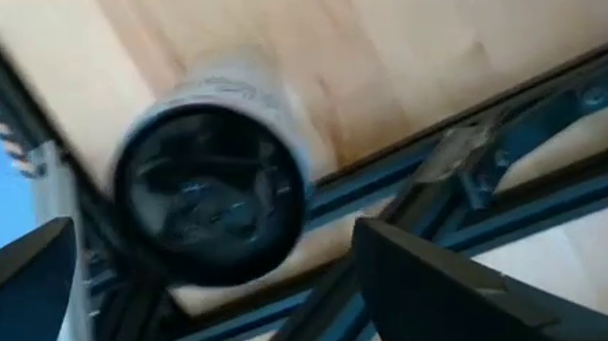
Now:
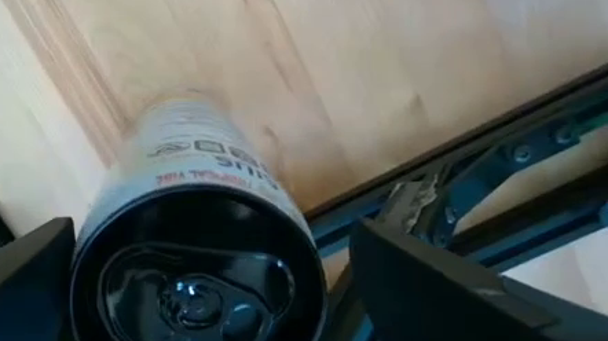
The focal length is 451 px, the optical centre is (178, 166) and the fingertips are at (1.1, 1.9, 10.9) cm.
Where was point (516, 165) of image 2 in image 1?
[586, 108]
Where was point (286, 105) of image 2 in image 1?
[339, 55]
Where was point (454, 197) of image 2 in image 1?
[508, 140]
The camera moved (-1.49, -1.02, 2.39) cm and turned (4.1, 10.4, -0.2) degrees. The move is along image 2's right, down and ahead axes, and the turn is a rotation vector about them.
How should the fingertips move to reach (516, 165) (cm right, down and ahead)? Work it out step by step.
In image 1: (586, 108)
Lens distortion: small
Corrected for the turn = (586, 108) rotated by (-4.1, -10.4, 0.2) degrees = (455, 147)
Parallax in x = 455 - 516 = -61 px
Pixels from centre = 455 - 178 = 277 px
Depth = (focal length * move right - pixels from centre * move ahead) / parallax = (451 * (-1.49) - 277 * 2.39) / (-61) = (-671.99 - 662.03) / (-61) = -1334.02 / (-61) = 21.9 cm
Right of the camera ~ 16.6 cm
Down from the camera ~ 0.0 cm
Offset = (right, down, depth) - fingertips = (16.6, 0.0, 21.9) - (1.1, 1.9, 10.9) = (15.5, -1.9, 11.0) cm
Between the fingers? no
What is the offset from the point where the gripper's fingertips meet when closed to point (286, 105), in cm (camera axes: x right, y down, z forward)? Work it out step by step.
In image 1: (339, 55)
Lens distortion: small
Corrected for the turn = (339, 55) rotated by (-4.1, -10.4, 0.2) degrees = (250, 93)
Parallax in x = 250 - 286 = -36 px
Pixels from centre = 250 - 178 = 72 px
Depth = (focal length * move right - pixels from centre * move ahead) / parallax = (451 * (-1.49) - 72 * 2.39) / (-36) = (-671.99 - 172.08) / (-36) = -844.07 / (-36) = 23.4 cm
Right of the camera = (x - centre x) * depth / focal length = (286 - 178) * 23.4 / 451 = 5.6 cm
Down from the camera = (y - centre y) * depth / focal length = (105 - 166) * 23.4 / 451 = -3.2 cm
Offset = (right, down, depth) - fingertips = (5.6, -3.2, 23.4) - (1.1, 1.9, 10.9) = (4.5, -5.1, 12.5) cm
Between the fingers? no
